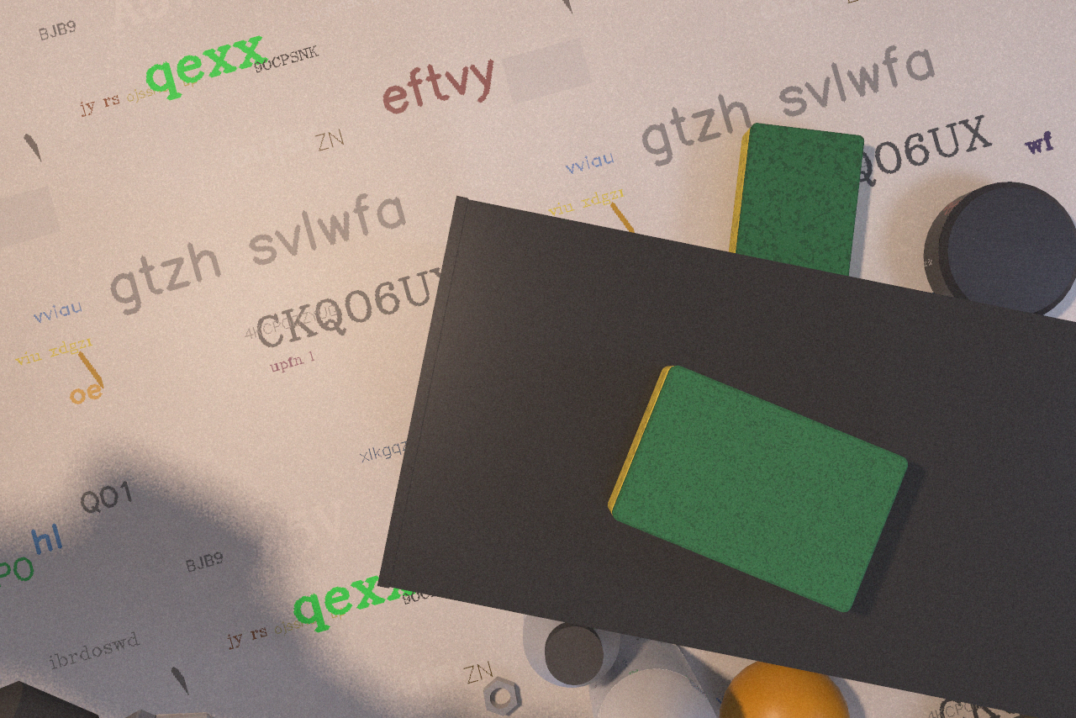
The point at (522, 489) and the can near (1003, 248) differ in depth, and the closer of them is the point at (522, 489).
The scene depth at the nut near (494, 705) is 709 millimeters.
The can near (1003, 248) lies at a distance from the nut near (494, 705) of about 412 millimeters.
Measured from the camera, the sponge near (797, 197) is 689 millimeters away.
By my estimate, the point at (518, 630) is 718 millimeters from the camera.
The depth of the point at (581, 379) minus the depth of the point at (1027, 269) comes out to -193 millimeters.
